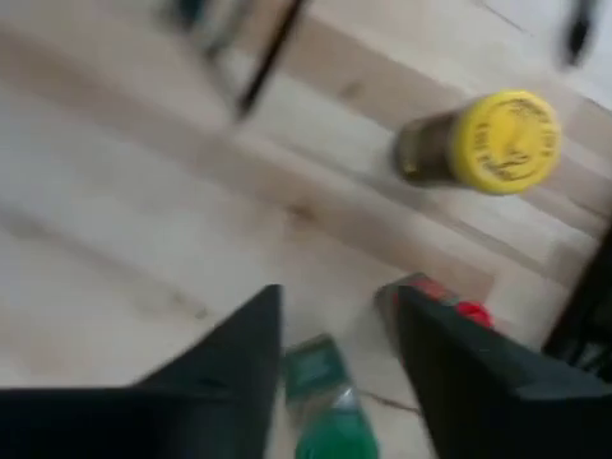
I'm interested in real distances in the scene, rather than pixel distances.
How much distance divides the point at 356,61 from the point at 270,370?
250 mm

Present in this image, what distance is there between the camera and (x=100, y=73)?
0.889ft

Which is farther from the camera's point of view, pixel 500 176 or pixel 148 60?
pixel 148 60

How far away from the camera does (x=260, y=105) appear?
0.929 ft

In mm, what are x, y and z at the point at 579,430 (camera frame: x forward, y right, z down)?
(45, 30, 22)

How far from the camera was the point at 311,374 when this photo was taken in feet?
0.842

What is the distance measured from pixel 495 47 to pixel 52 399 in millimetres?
333

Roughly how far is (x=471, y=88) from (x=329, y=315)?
193 millimetres

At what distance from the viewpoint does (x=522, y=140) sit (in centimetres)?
19.0

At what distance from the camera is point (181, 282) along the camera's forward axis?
29.4 cm

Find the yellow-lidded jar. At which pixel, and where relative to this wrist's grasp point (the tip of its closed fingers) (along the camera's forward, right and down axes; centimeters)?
[500,140], offset (8.0, 7.9, -6.0)

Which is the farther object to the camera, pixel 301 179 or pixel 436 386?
pixel 301 179

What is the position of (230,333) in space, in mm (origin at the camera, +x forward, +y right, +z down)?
(75, -14, 19)

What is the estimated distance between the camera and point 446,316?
0.275 ft

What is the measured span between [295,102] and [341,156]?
0.160 ft

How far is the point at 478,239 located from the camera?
0.310m

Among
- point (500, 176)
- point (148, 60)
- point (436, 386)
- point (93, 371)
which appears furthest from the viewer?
point (93, 371)

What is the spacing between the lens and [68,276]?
287 mm
